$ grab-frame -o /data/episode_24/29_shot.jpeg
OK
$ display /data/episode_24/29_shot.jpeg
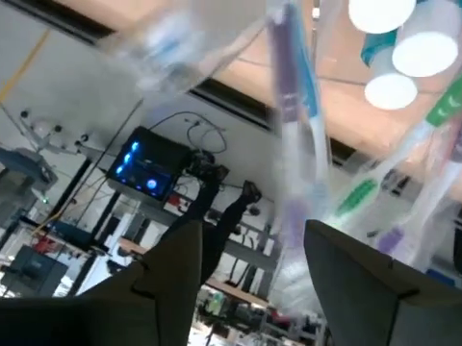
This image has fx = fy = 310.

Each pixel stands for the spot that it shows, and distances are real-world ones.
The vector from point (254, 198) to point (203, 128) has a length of 0.80 metres.
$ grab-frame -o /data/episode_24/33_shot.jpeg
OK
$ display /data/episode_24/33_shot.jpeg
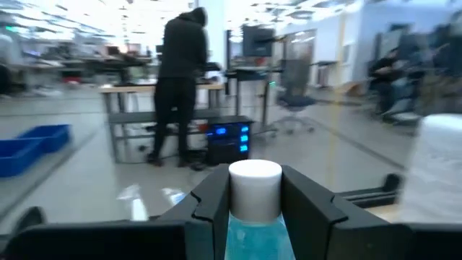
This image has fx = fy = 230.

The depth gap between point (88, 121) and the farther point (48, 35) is 0.82 metres.
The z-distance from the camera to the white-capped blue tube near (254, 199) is 0.09 metres.
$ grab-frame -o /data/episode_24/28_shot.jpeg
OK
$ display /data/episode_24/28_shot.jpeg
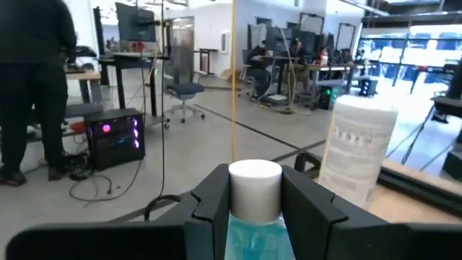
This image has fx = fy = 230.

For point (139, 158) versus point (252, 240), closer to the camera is point (252, 240).
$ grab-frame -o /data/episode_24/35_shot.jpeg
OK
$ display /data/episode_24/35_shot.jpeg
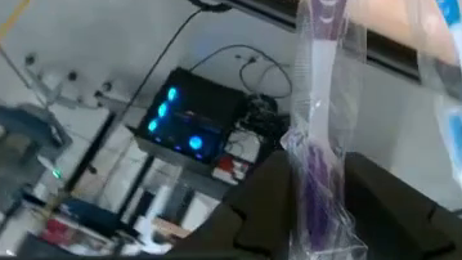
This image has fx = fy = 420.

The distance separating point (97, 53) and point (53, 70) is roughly 0.80 metres.
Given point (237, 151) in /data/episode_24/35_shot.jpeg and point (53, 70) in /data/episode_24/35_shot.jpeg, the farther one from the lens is point (53, 70) in /data/episode_24/35_shot.jpeg.
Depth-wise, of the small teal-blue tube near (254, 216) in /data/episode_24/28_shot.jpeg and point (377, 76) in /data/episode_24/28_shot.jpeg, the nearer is the small teal-blue tube near (254, 216) in /data/episode_24/28_shot.jpeg.
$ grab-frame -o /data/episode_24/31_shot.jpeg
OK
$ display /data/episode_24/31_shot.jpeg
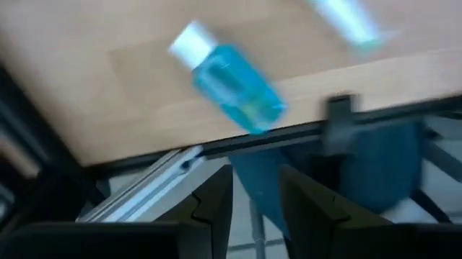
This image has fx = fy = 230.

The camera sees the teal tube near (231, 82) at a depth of 0.16 metres.
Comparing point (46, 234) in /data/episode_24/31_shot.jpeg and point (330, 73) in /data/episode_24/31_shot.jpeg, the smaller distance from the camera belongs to point (46, 234) in /data/episode_24/31_shot.jpeg.
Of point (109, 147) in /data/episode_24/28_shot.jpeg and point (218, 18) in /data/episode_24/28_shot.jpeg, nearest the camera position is point (109, 147) in /data/episode_24/28_shot.jpeg.
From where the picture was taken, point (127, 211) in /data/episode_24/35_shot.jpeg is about 2.98 metres away.
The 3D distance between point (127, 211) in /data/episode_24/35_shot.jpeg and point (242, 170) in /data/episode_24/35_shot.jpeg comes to 0.90 metres.
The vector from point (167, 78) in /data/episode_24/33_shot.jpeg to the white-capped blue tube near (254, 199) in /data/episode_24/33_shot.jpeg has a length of 2.23 metres.
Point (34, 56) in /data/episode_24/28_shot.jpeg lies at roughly 1.60 metres from the camera.
